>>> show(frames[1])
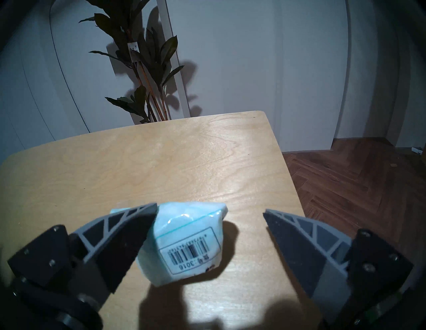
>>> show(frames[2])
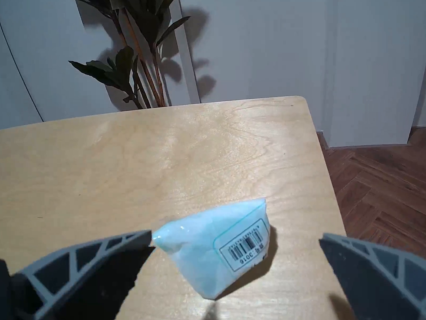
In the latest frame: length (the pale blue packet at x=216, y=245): 77 millimetres
